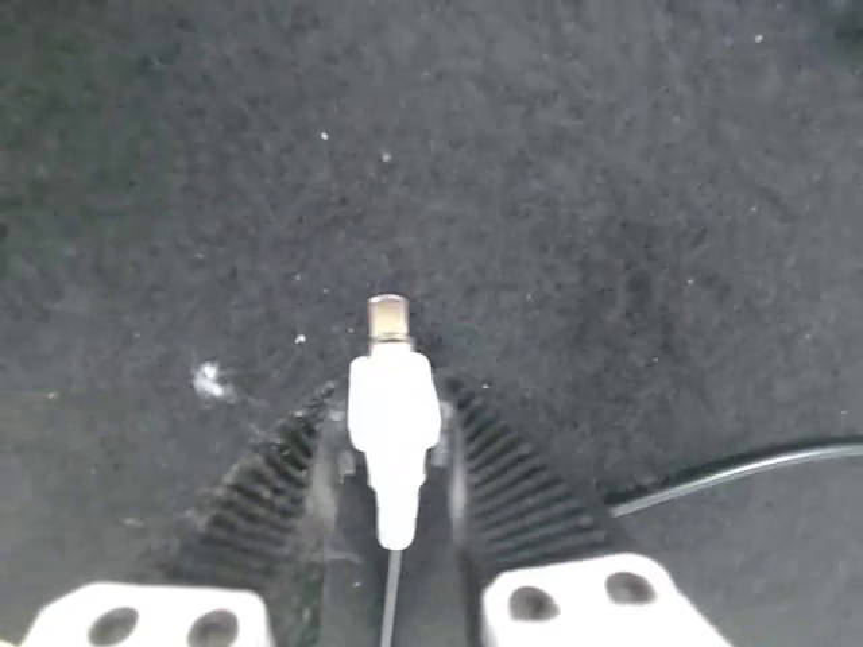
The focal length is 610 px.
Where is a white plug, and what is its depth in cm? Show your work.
Position in the image: (393, 432)
Edge pixels: (347, 424), (441, 424)
Apparent size = 441 − 347 = 94 px
True size ≈ 1.7 cm
Depth = focal length × true size / apparent size = 610 × 1.7 / 94 = 11.0 cm
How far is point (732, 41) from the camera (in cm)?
10.8
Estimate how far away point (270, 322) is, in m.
0.110
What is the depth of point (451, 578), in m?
0.137
